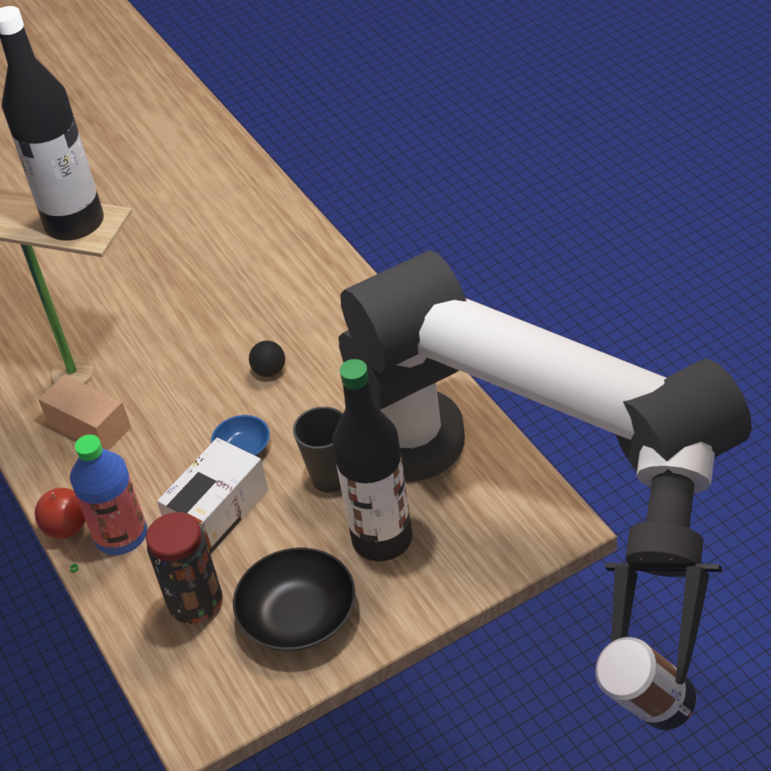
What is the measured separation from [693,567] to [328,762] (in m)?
1.034

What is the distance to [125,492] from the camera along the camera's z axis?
1.870 meters

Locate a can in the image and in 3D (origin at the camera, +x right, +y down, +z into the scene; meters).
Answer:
[644, 684], at (0.260, 0.299, 1.546)

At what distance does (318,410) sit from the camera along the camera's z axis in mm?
1933

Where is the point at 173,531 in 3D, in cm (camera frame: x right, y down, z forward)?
(-24.3, 16.7, 176.8)

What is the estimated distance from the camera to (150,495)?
199.3 cm

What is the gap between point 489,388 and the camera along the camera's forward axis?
3.000 metres

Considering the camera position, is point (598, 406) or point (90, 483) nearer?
point (598, 406)

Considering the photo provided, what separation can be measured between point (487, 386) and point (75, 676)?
954mm

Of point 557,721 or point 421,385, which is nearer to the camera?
point 421,385

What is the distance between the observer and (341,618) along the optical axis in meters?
1.809

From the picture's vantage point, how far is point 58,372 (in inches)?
84.76

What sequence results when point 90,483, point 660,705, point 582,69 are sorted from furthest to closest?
point 582,69
point 90,483
point 660,705

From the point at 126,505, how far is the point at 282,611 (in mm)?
233

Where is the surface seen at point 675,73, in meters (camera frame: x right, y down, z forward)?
(0.682, -0.732, 3.624)

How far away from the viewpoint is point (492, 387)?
3.001 m

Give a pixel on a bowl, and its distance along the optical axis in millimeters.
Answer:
(244, 433), 2043 millimeters

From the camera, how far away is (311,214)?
7.682 feet

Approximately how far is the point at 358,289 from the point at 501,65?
2.088 metres
